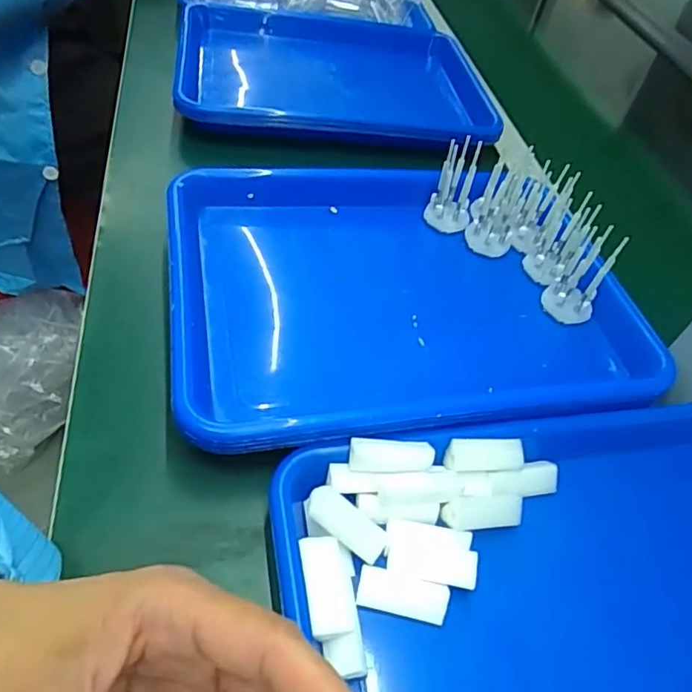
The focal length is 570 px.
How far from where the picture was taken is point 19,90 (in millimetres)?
811

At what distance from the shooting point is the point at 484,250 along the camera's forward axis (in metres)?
0.47

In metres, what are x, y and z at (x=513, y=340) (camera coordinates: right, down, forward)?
(0.124, -0.004, 0.417)

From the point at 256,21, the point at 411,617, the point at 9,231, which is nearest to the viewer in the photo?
the point at 411,617

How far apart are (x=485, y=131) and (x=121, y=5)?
2.340 ft

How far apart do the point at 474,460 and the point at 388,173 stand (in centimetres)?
26.6

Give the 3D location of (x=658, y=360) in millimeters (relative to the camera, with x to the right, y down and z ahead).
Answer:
(216, 10, 387)

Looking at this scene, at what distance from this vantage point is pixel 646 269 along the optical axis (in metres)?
2.33

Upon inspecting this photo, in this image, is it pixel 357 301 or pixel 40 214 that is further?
pixel 40 214

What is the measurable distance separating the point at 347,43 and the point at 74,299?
675mm

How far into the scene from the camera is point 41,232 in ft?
3.19

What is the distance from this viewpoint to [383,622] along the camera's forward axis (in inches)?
11.42

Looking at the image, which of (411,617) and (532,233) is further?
(532,233)

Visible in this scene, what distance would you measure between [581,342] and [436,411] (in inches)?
6.38

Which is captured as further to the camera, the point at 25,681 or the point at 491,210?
the point at 491,210

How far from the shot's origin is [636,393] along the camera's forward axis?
1.214 ft

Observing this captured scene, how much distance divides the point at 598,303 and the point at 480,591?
23.9cm

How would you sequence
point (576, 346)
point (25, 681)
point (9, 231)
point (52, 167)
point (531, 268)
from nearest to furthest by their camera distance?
point (25, 681) → point (576, 346) → point (531, 268) → point (52, 167) → point (9, 231)

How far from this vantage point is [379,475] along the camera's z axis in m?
0.32

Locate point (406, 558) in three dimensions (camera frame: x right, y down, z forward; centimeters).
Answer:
(3.3, 11.3, 30.4)

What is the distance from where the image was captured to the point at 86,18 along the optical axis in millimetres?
876

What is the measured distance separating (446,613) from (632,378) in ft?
0.65

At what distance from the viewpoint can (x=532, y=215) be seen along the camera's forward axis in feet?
1.57
